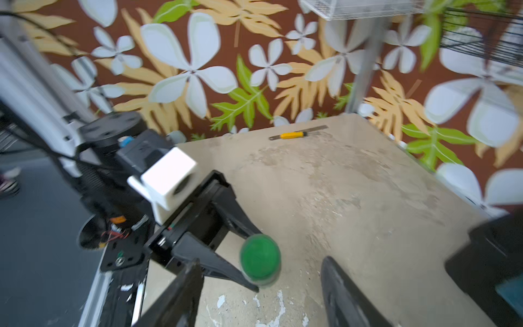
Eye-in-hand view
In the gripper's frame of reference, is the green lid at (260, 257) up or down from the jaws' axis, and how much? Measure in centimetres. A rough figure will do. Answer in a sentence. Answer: It's 4 centimeters down in the gripper's frame.
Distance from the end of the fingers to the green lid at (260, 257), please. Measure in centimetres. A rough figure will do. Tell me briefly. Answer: 5 centimeters in a straight line.
